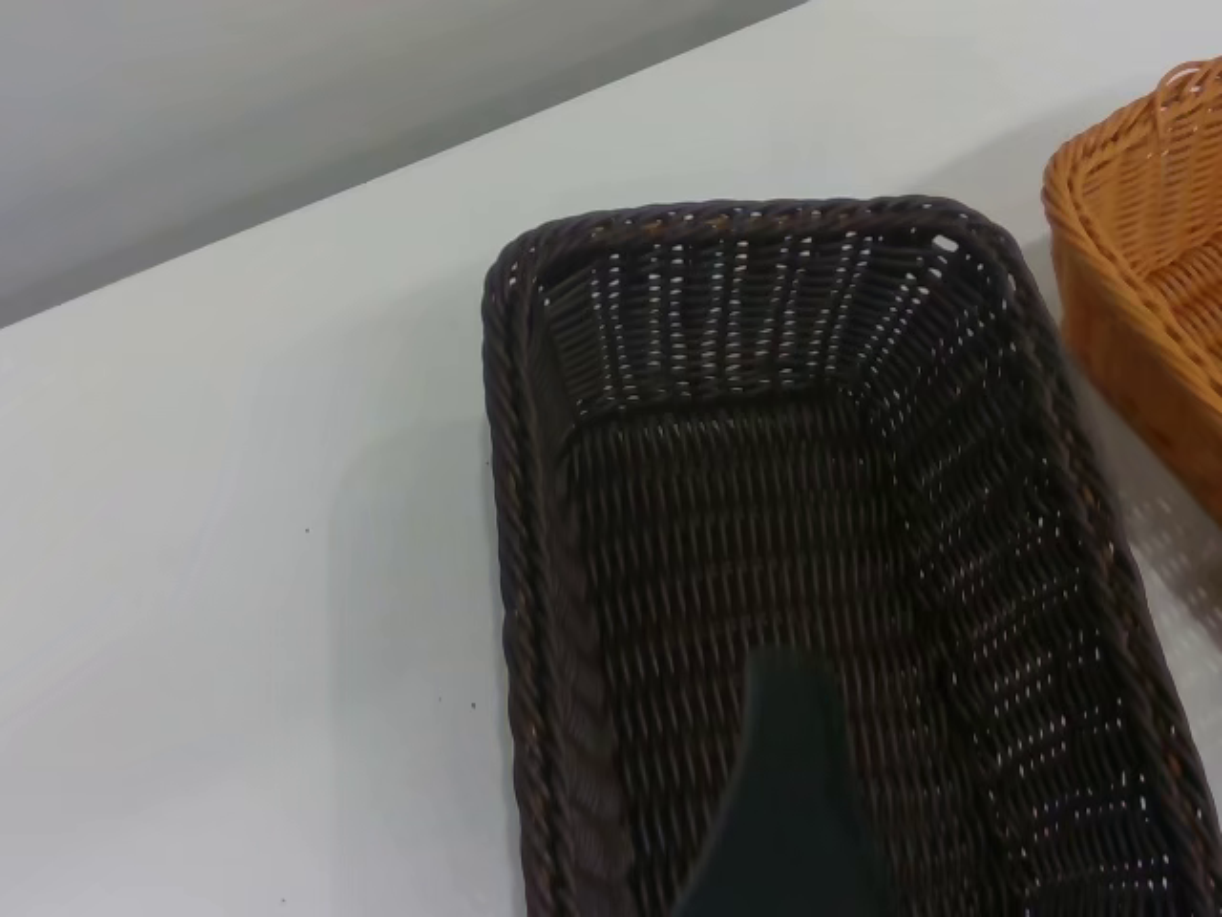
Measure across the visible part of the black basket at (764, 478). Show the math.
Real span ≈ 20.8 cm
Opposite edges: (501, 592), (1129, 546)
Span in the image = √((1129 − 501)² + (592 − 546)²) = 630 px
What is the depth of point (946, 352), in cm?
47.2
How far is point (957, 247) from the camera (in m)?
0.454
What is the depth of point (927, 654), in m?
0.461
